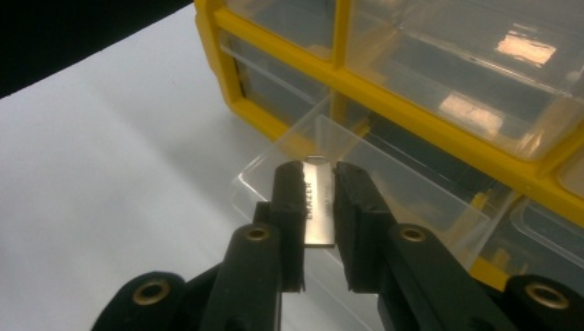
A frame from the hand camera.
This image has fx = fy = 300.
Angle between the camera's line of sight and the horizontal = 56°
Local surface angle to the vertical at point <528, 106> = 3°
